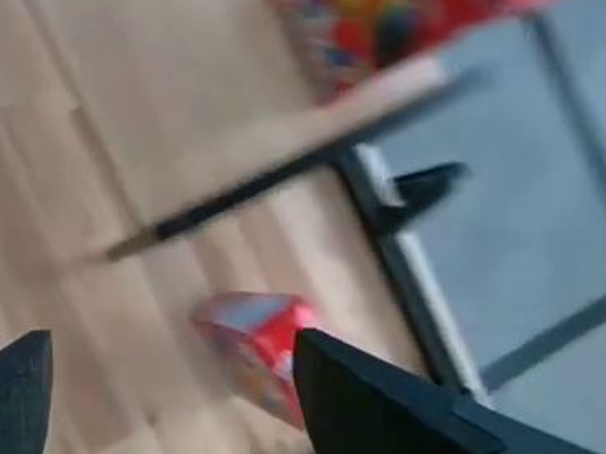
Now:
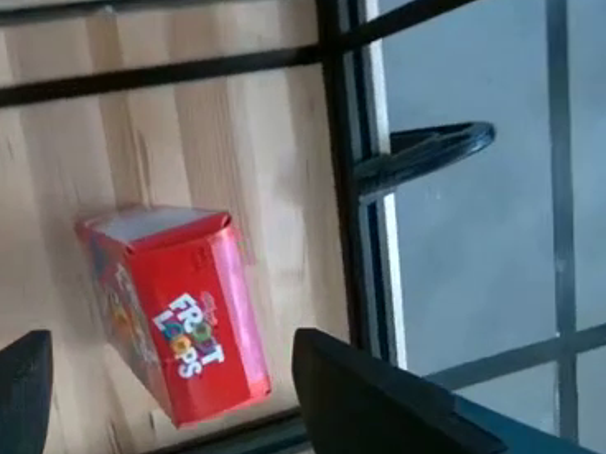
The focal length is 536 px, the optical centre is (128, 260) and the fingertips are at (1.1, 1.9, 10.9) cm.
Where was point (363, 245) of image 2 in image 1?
[400, 276]
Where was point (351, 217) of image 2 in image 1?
[384, 257]
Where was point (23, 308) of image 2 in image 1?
[169, 387]
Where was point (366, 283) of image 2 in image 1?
[411, 304]
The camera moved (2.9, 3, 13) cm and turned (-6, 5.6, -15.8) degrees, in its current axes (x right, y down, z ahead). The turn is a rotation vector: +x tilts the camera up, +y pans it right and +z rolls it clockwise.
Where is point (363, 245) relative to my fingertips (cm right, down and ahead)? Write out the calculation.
In image 1: (400, 276)
Lens distortion: small
Corrected for the turn = (400, 276) rotated by (6, -5.6, 15.8) degrees = (330, 284)
Shift in y = 284 − 245 = 39 px
Pixels from centre = 284 − 260 = 24 px
Depth = (focal length × move down − pixels from centre × move ahead) / shift = (536 × 3 − 24 × 13) / 39 = (1608 − 312) / 39 = 1296 / 39 = 33.2 cm
Right of the camera = (x − centre x) × depth / focal length = (363 − 128) × 33.2 / 536 = 14.6 cm
Down from the camera = (y − centre y) × depth / focal length = (245 − 260) × 33.2 / 536 = -0.9 cm
From the fingertips = (right, down, depth) − fingertips = (14.6, -0.9, 33.2) − (1.1, 1.9, 10.9) = (13.5, -2.8, 22.3) cm
Between the fingers? no
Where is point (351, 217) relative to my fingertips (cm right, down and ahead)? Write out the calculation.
In image 1: (384, 257)
Lens distortion: small
Corrected for the turn = (384, 257) rotated by (6, -5.6, 15.8) degrees = (322, 263)
Shift in y = 263 − 217 = 46 px
Pixels from centre = 263 − 260 = 3 px
Depth = (focal length × move down − pixels from centre × move ahead) / shift = (536 × 3 − 3 × 13) / 46 = (1608 − 39) / 46 = 1569 / 46 = 34.1 cm
Right of the camera = (x − centre x) × depth / focal length = (351 − 128) × 34.1 / 536 = 14.2 cm
Down from the camera = (y − centre y) × depth / focal length = (217 − 260) × 34.1 / 536 = -2.7 cm
From the fingertips = (right, down, depth) − fingertips = (14.2, -2.7, 34.1) − (1.1, 1.9, 10.9) = (13.1, -4.6, 23.2) cm
Between the fingers? no
